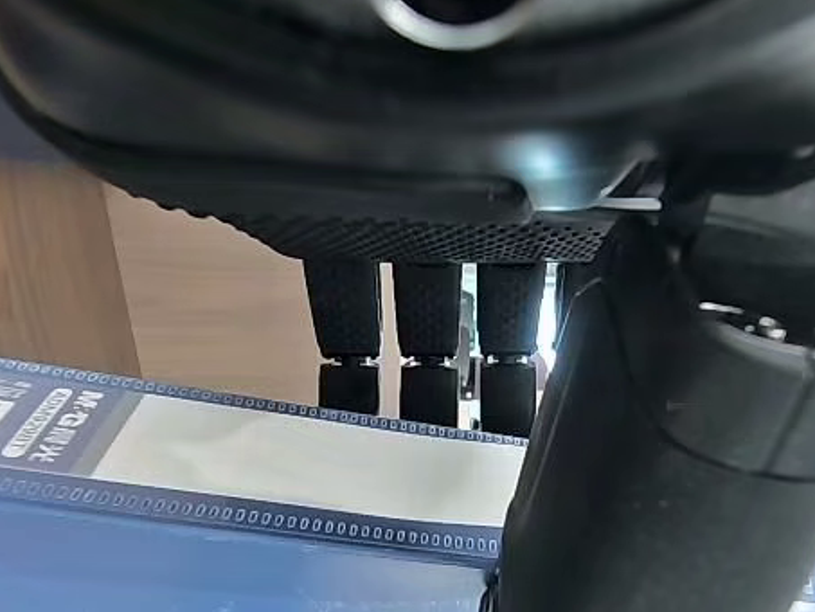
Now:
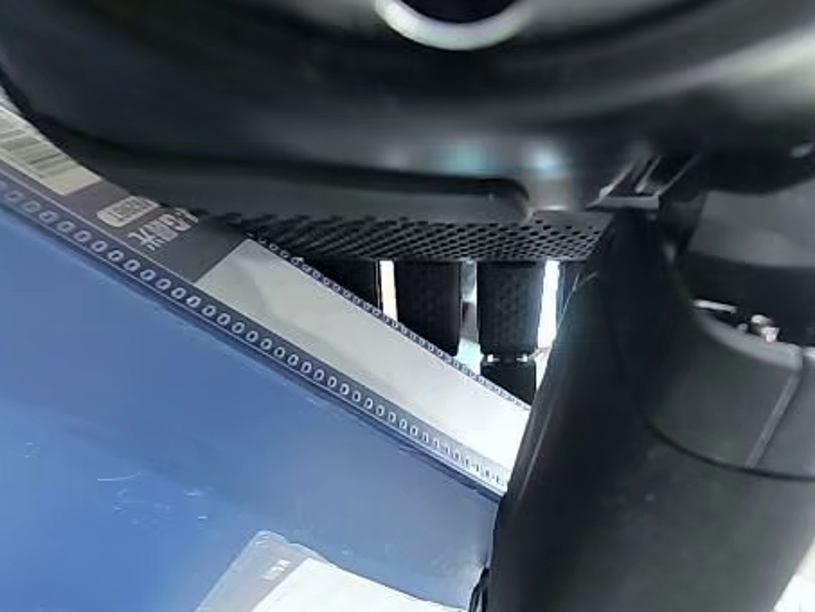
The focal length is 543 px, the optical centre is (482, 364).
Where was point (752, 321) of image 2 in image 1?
on the gripper
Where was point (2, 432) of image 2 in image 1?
[179, 565]
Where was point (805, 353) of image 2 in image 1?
on the gripper
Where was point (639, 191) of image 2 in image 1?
on the gripper
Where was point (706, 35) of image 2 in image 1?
on the gripper
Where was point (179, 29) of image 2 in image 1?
on the gripper
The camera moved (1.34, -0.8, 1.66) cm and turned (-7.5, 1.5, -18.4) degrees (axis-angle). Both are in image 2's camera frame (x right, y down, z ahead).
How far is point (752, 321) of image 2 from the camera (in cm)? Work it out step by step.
In image 1: it moves with the camera, so can't triangulate
Depth by eye ≈ 5.9 cm
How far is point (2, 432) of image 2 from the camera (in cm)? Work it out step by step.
In image 1: (179, 565)
Lens distortion: small
With the camera's turn undone = (179, 565) rotated by (7.5, -1.5, 18.4) degrees = (132, 386)
Disparity in x = 132 - 2 = 130 px
Pixels from centre = 132 - 482 = -350 px
Depth = (focal length * move right - pixels from centre * move ahead) / disparity = (543 * 1.34 - (-350) * 1.66) / 130 = (727.62 - (-581)) / 130 = 1308.62 / 130 = 10.1 cm
